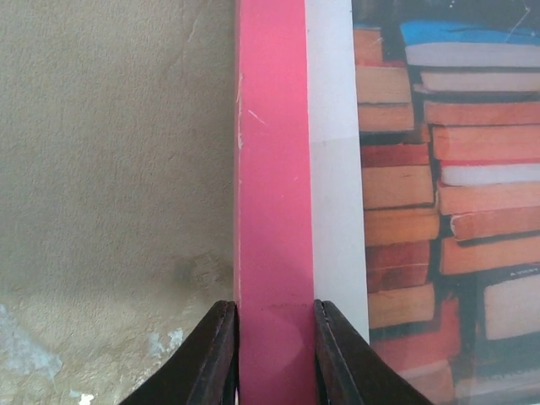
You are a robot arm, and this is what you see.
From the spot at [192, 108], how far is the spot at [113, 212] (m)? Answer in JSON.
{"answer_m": 0.06}
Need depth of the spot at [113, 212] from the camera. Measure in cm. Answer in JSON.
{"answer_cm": 14}
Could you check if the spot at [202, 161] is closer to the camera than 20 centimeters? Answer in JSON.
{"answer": true}
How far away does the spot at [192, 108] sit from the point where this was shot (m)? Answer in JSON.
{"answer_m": 0.14}
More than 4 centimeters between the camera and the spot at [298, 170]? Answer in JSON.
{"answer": true}
